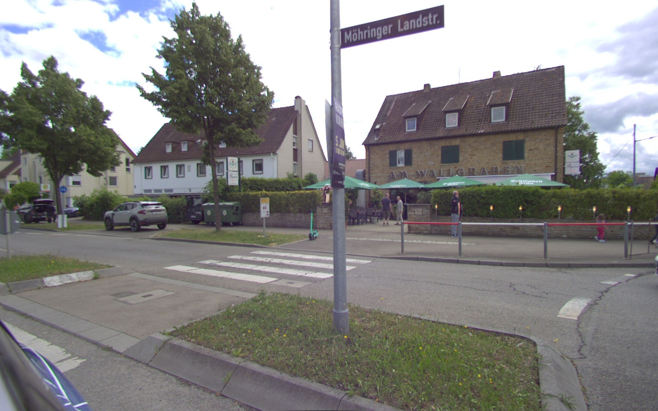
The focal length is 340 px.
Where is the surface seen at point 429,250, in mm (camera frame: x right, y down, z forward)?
(3112, 1332, 10039)

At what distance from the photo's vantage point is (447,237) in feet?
44.2

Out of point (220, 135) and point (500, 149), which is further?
point (500, 149)

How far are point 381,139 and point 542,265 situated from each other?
23545 mm

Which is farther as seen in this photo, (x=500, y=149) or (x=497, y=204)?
(x=500, y=149)

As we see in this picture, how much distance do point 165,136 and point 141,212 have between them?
28.1m

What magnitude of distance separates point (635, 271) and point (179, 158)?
38547 millimetres

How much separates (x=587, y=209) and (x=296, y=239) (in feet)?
35.2

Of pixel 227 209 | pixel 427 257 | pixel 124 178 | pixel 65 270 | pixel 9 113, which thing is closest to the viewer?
pixel 65 270

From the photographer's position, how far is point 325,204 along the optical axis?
17.9m

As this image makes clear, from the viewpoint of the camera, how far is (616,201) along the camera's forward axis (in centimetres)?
1205

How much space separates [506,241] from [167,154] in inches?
1488

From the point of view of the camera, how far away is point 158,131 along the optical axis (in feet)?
148

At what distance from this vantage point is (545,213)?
12.9 m

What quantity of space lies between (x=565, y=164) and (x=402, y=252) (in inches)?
851

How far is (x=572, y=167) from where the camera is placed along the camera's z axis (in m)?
24.6

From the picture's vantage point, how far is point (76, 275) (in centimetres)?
670

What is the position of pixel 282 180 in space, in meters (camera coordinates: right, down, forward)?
(-3.37, -1.86, 27.75)

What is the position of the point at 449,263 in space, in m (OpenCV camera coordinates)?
(3.15, 1.45, 8.59)

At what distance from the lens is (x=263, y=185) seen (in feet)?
84.8

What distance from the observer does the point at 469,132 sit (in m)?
26.4

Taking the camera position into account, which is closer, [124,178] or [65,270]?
[65,270]

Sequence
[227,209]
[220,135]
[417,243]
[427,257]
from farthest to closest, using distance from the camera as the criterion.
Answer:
[227,209] → [220,135] → [417,243] → [427,257]
